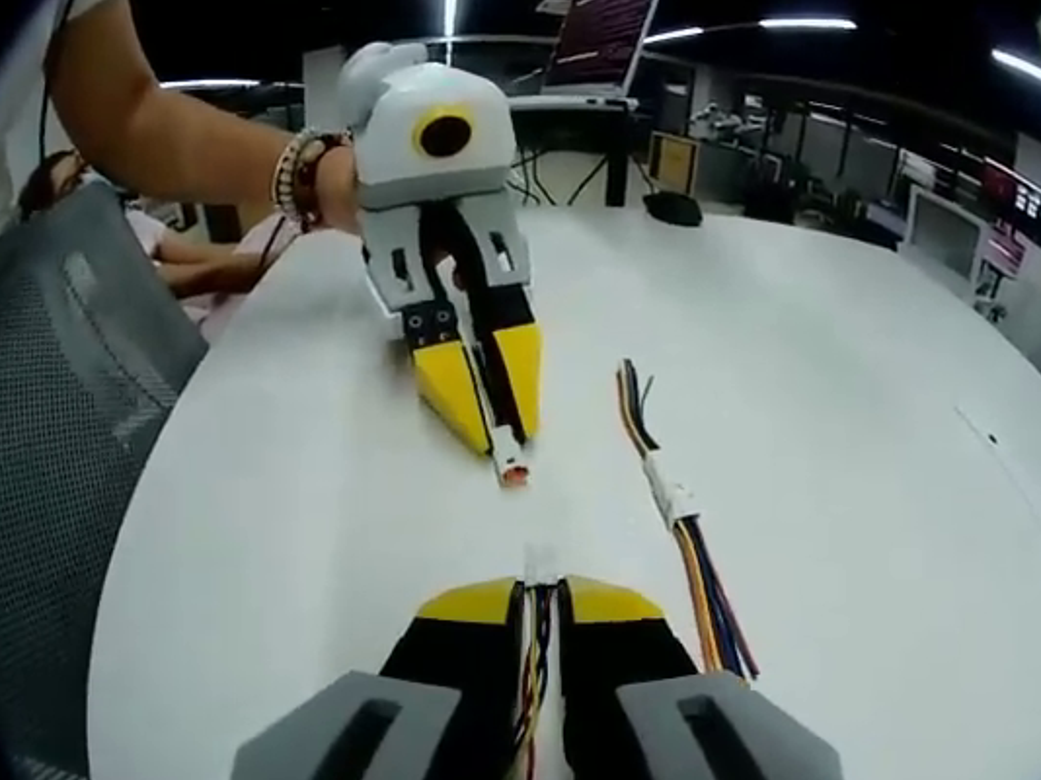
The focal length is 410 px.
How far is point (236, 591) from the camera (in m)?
0.113
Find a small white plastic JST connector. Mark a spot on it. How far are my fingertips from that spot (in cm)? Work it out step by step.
Where the fingertips would meet: pixel (565, 567), depth ≈ 12.8 cm
Small white plastic JST connector: pixel (505, 453), depth ≈ 16.5 cm
Forward = object depth - fingertip depth = 16.5 - 12.8 = 3.7 cm
Right of the fingertips ≈ -2.2 cm
Down from the fingertips ≈ -3.4 cm
Total distance = √(forward² + right² + down²) = √(3.7² + (-2.2)² + (-3.4)²) = 5.5 cm
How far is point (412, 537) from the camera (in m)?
0.141
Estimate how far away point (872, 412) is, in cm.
20.1
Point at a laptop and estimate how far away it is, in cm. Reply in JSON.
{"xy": [591, 67], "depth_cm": 45.5}
